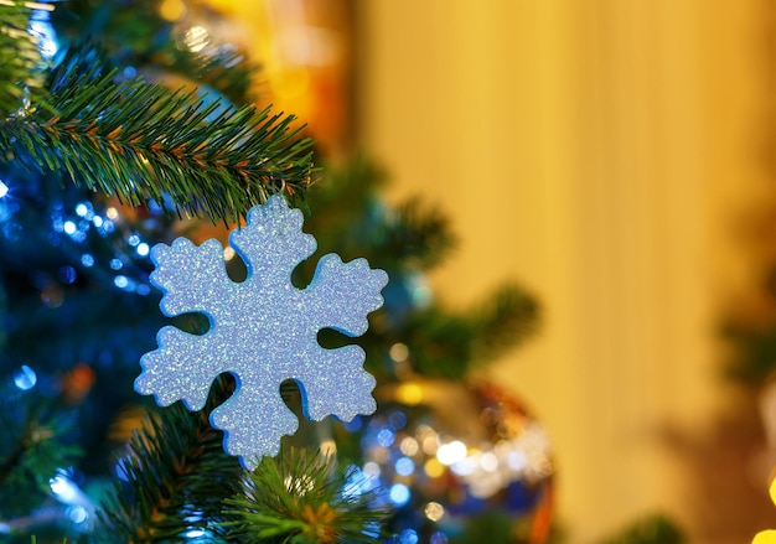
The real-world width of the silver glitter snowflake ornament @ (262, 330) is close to 0.100 meters.
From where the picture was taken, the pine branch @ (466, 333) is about 0.664 meters away.
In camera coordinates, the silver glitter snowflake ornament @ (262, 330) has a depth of 0.455 meters.
